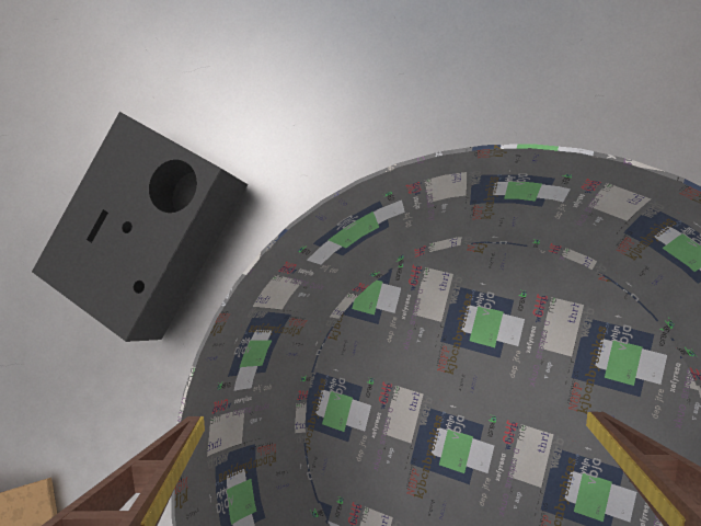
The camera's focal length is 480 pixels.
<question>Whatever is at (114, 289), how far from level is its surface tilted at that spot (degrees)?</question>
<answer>0°.</answer>
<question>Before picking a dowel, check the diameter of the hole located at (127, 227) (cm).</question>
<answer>0.7 cm.</answer>
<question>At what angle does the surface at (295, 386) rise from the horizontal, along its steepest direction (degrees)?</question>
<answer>66°.</answer>
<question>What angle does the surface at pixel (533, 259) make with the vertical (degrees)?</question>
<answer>90°.</answer>
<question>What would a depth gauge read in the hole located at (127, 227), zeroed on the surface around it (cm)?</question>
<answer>0.6 cm.</answer>
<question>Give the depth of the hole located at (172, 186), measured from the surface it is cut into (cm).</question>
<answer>2.1 cm.</answer>
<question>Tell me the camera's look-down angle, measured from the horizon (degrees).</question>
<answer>74°.</answer>
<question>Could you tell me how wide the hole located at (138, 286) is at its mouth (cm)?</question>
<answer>0.7 cm.</answer>
